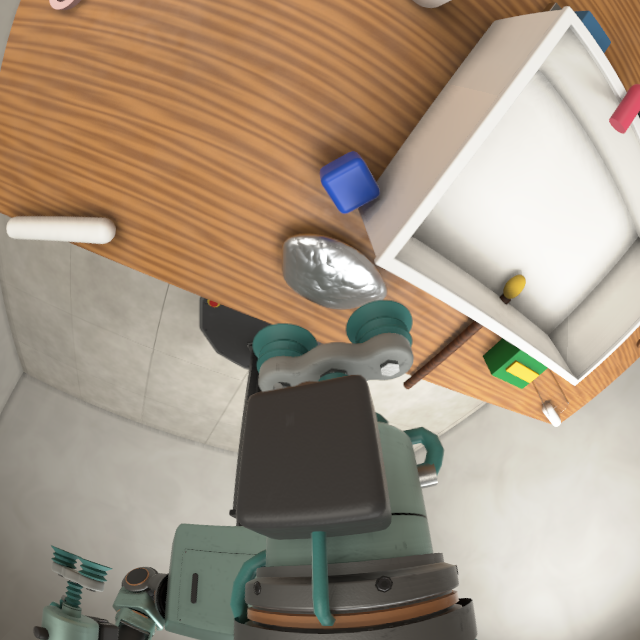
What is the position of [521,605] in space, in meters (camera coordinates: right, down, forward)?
(1.233, 1.747, 1.071)

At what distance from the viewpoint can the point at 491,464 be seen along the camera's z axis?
184.5cm

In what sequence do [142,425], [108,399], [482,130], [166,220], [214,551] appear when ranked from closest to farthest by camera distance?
[482,130], [166,220], [214,551], [108,399], [142,425]

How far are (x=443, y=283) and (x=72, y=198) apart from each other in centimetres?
48.6

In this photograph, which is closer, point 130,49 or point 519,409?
point 130,49

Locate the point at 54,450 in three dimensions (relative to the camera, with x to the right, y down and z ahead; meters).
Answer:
(-1.923, 0.945, 1.575)

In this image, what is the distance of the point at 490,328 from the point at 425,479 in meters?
0.29

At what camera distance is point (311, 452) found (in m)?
0.06

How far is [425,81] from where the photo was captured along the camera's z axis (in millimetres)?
260

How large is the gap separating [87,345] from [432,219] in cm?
198.6

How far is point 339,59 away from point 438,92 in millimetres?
114

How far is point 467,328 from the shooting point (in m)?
0.49

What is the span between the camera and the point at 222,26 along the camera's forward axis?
8.37 inches

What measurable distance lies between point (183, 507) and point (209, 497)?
228mm

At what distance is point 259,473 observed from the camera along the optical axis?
0.06 metres

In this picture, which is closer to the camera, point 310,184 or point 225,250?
point 310,184

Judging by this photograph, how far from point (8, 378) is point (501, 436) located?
365.5cm

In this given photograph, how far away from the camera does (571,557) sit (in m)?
1.01

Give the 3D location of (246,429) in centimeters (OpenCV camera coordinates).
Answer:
(-1.8, 2.6, 7.2)

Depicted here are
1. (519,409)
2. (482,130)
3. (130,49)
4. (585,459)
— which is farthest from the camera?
(585,459)

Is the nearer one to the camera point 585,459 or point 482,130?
point 482,130

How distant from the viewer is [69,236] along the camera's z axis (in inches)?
12.61

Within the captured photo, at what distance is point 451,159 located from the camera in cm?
21.0
